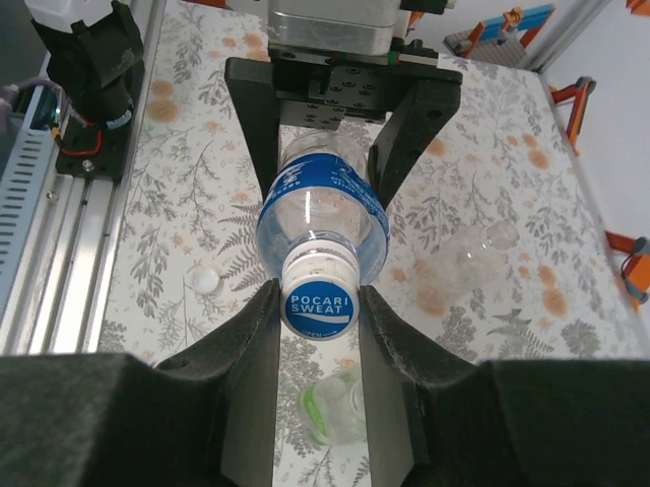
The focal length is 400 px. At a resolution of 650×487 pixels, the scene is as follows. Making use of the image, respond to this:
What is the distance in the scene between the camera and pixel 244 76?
174 millimetres

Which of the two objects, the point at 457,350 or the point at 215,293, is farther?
the point at 457,350

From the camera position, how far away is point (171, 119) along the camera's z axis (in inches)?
21.00

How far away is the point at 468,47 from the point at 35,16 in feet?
2.46

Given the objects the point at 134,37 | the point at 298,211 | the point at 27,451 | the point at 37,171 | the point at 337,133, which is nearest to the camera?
the point at 27,451

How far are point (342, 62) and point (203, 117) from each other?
419 mm

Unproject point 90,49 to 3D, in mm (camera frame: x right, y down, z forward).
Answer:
(-228, -186, 382)

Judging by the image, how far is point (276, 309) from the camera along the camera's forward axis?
134mm

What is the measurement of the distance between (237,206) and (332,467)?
31.3 centimetres

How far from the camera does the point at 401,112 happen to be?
20.3 centimetres

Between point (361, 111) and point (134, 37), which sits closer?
point (361, 111)

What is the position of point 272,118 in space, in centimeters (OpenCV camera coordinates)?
(-2.7, -6.2, 19.8)

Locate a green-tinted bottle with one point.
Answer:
[330,411]

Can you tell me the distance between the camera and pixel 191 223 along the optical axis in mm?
476

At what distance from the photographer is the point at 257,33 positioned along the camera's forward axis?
646 millimetres

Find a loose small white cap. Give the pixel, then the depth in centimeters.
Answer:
(206, 281), 44.9 centimeters

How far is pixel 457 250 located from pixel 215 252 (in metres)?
0.29

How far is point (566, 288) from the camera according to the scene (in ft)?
1.91

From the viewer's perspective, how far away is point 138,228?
0.46 meters
